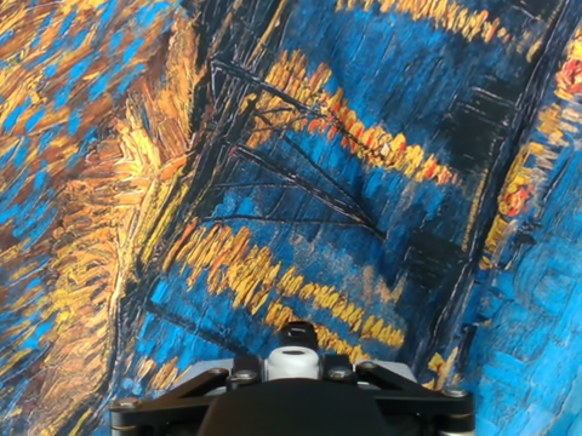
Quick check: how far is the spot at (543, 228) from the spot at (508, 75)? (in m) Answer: 0.126 meters
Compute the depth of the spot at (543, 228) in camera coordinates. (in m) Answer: 0.380 meters
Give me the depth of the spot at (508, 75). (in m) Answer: 0.375 meters
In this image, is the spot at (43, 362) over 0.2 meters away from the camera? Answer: Yes
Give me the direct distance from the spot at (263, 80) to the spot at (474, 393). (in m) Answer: 0.314 meters
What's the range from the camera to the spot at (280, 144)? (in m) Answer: 0.397 meters
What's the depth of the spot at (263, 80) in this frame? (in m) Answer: 0.396 meters
